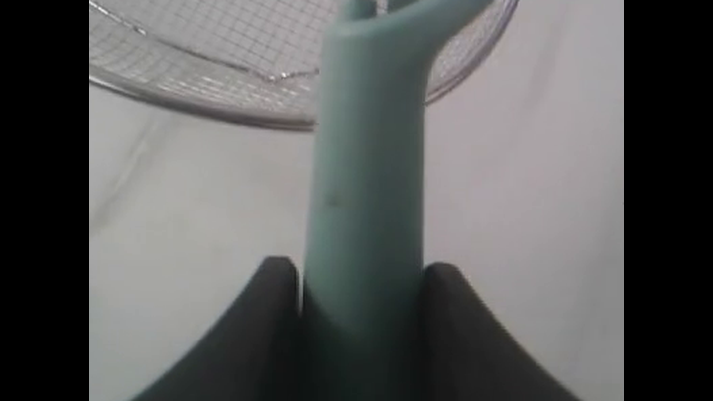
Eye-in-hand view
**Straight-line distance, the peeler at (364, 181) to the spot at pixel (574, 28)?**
Approx. 11.1 inches.

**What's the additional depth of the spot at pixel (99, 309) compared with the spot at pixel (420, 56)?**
Approx. 7.2 inches.

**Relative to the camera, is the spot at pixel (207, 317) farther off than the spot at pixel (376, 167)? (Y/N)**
Y.

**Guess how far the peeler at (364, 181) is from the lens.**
Approx. 4.1 inches.

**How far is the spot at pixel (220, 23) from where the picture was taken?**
Approx. 12.4 inches.

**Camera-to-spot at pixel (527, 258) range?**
Approx. 12.5 inches.

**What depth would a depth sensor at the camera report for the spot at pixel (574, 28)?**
Approx. 13.6 inches.

